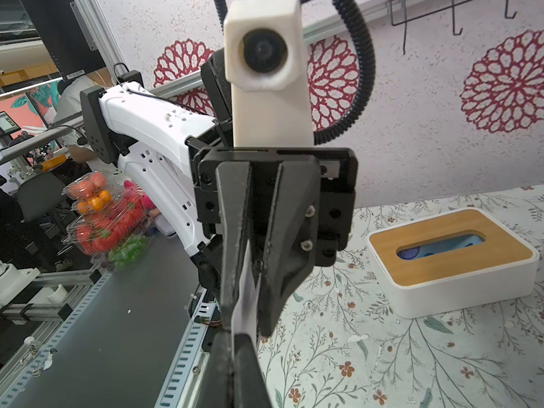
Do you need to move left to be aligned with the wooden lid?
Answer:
No
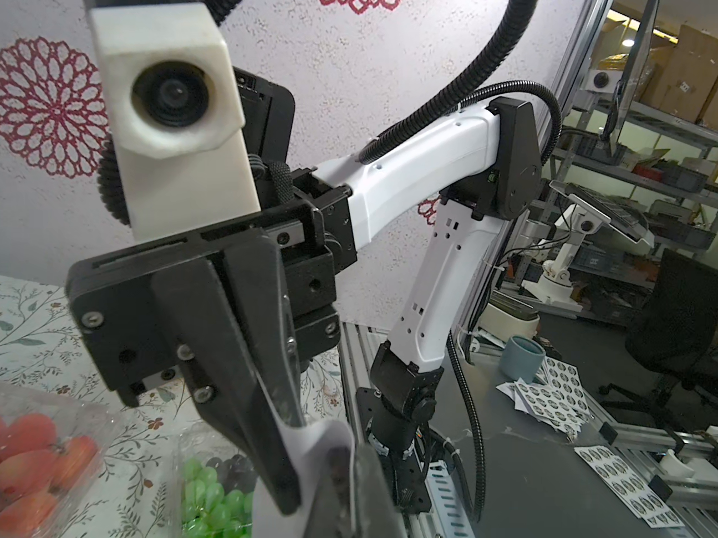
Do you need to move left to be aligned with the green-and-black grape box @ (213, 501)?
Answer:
Yes
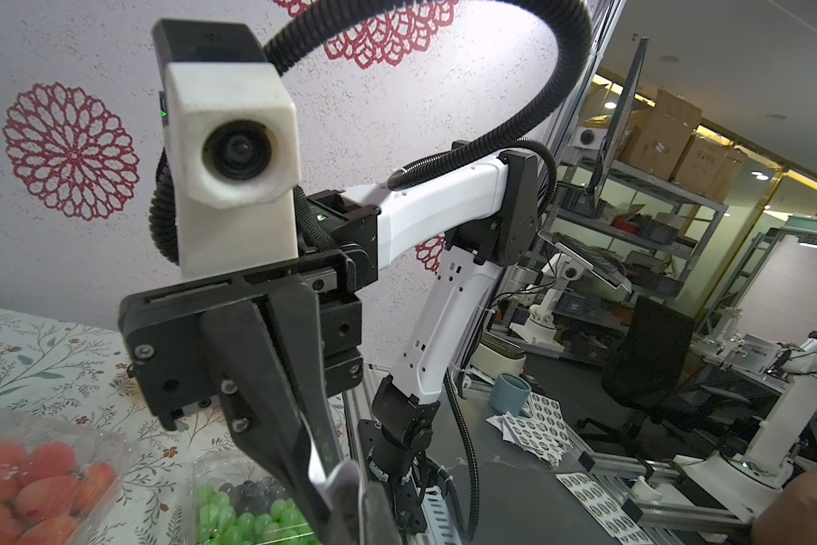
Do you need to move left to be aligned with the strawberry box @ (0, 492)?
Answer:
Yes
